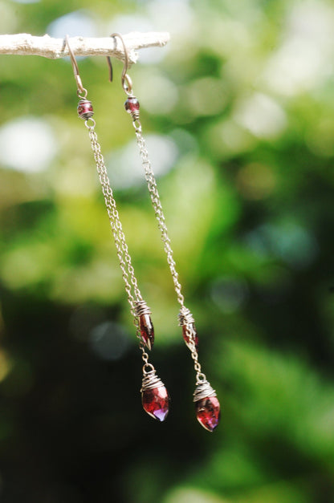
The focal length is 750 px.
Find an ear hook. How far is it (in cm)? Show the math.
Pixel: (75, 71)
Opposite edges: (66, 35), (83, 97)
Span in pixels = √((83 - 66)² + (97 - 35)²) = 64 px
True span ≈ 1.5 cm
Depth = focal length · true span / span in pixels = 750 · 1.5 / 64 = 17.6 cm
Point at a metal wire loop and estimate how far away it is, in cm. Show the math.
Pixel: (125, 67)
Opposite edges: (116, 33), (128, 95)
Span in pixels = √((128 - 116)² + (95 - 33)²) = 63 px
True span ≈ 1.5 cm
Depth = focal length · true span / span in pixels = 750 · 1.5 / 63 = 17.9 cm
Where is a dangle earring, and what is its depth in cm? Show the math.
Pixel: (185, 315)
Opposite edges: (114, 33), (210, 431)
Span in pixels = √((210 - 114)² + (431 - 33)²) = 409 px
True span ≈ 9.2 cm
Depth = focal length · true span / span in pixels = 750 · 9.2 / 409 = 16.9 cm
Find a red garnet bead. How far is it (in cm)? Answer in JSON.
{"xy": [208, 412], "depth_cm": 16.5}
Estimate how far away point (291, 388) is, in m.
0.22
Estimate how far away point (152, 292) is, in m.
0.25
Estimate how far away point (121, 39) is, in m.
0.17
